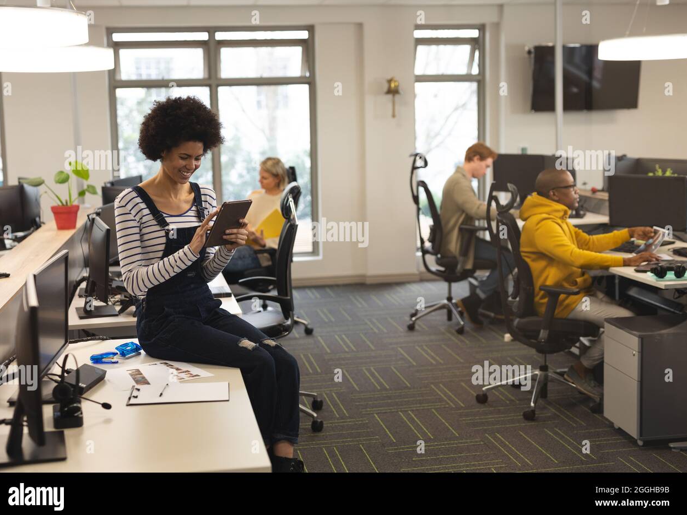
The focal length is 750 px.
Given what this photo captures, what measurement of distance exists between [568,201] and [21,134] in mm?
5149

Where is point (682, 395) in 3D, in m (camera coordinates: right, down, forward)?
(1.60, 0.65, 3.56)

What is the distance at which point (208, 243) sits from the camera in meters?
2.62

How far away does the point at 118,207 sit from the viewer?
2675 millimetres

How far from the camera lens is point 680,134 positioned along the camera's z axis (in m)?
7.86

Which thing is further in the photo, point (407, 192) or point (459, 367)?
point (407, 192)

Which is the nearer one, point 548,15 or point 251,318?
point 251,318

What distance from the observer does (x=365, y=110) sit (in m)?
7.39

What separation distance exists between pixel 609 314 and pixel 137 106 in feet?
16.6

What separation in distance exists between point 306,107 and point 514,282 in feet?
13.5

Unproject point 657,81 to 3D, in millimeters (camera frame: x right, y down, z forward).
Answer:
(3232, -1809, 7741)

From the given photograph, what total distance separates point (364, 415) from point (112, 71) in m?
4.67

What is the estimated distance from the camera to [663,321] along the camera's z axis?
3.68 m

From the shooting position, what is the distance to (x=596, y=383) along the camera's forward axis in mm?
4317

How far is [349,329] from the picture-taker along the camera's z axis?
19.4 ft

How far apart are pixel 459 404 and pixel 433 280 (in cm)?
357

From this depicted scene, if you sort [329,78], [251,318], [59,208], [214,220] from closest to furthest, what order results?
[214,220], [251,318], [59,208], [329,78]

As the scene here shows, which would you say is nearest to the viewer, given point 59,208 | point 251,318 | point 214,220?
point 214,220

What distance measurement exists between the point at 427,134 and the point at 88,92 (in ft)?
11.0

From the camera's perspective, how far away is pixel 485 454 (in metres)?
3.54

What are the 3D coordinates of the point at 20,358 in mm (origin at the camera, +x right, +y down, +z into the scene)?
(-815, 254, 1887)

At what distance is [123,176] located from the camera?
7339mm

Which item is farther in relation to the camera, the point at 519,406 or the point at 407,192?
the point at 407,192
